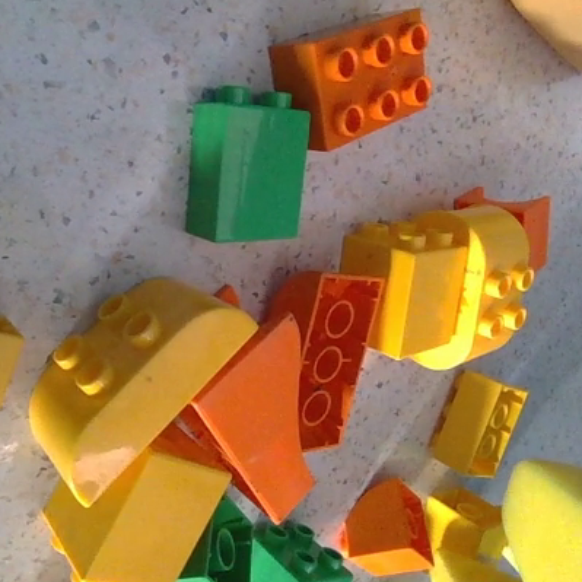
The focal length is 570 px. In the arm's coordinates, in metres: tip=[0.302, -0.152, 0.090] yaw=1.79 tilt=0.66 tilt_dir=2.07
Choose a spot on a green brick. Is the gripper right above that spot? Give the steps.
Green brick: at (250, 145)
Spot straight below the gripper: (83, 365)
Error right in the image ≈ 0.055 m
Error up in the image ≈ 0.049 m
Image right, in the arm's axes = (cos(yaw), sin(yaw)) = (cos(1.79), sin(1.79)) = (-0.217, 0.976)
Image up, in the arm's axes = (-sin(yaw), cos(yaw)) = (-0.976, -0.217)
Move = error right · image right + error up · image up = 0.055 · (-0.217, 0.976) + 0.049 · (-0.976, -0.217) = (-0.060, 0.043) m
Goal = tip + move = (0.302, -0.152) + (-0.060, 0.043) = (0.242, -0.109) m
Length of the move = √((-0.060)² + 0.043²) = 0.074 m
Lined up (within 0.02 m)? 0.074 ≥ 0.02, so no
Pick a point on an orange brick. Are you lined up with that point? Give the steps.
Orange brick: at (359, 79)
Spot straight below the gripper: (83, 365)
Error right in the image ≈ 0.092 m
Error up in the image ≈ 0.067 m
Image right, in the arm's axes = (cos(yaw), sin(yaw)) = (cos(1.79), sin(1.79)) = (-0.217, 0.976)
Image up, in the arm's axes = (-sin(yaw), cos(yaw)) = (-0.976, -0.217)
Move = error right · image right + error up · image up = 0.092 · (-0.217, 0.976) + 0.067 · (-0.976, -0.217) = (-0.085, 0.075) m
Goal = tip + move = (0.302, -0.152) + (-0.085, 0.075) = (0.217, -0.077) m
Length of the move = √((-0.085)² + 0.075²) = 0.113 m
Lined up (within 0.02 m)? 0.113 ≥ 0.02, so no
